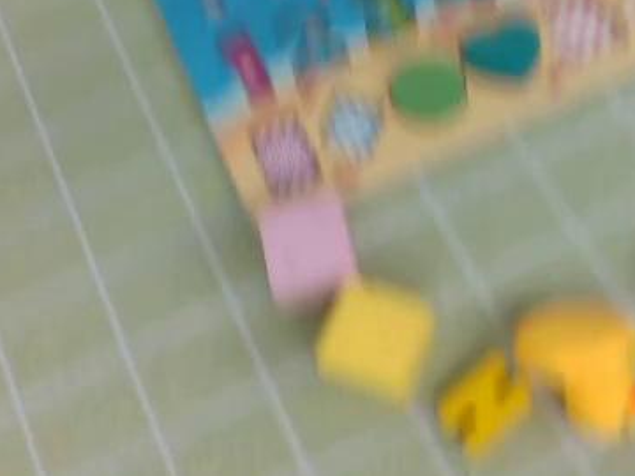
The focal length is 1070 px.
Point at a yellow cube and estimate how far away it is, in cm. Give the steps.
Pixel: (378, 332)
Edge pixels: (357, 386), (394, 288)
Span in the image = √((394 - 357)² + (386 - 288)²) = 105 px
Real span ≈ 4.1 cm
Distance = focal length · real span / span in the image = 1070 · 4.1 / 105 = 41.8 cm
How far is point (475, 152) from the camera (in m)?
0.49
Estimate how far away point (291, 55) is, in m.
0.53
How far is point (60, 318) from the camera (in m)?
0.47
